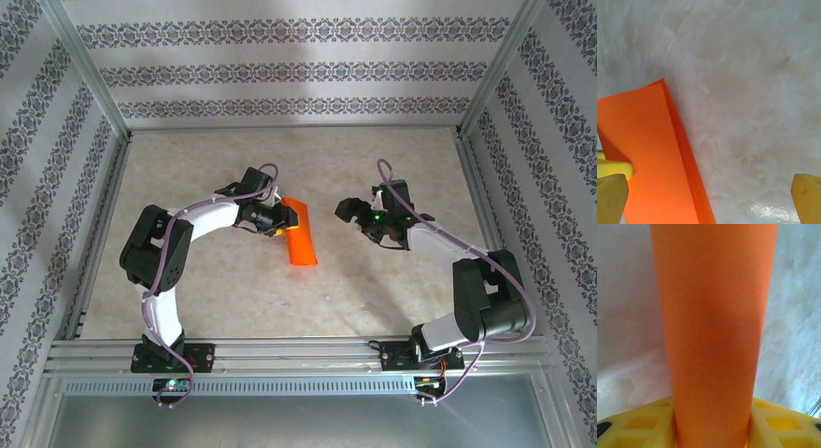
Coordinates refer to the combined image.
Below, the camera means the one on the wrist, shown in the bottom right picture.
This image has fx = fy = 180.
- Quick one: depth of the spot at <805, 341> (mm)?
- About 310 millimeters
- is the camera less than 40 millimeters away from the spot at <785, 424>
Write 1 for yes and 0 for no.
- 0
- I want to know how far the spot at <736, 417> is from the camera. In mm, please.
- About 67 millimeters
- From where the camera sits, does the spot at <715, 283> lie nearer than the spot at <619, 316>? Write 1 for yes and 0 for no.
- 1
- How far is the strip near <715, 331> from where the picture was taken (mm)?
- About 53 millimeters
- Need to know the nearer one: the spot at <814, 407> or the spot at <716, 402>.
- The spot at <716, 402>
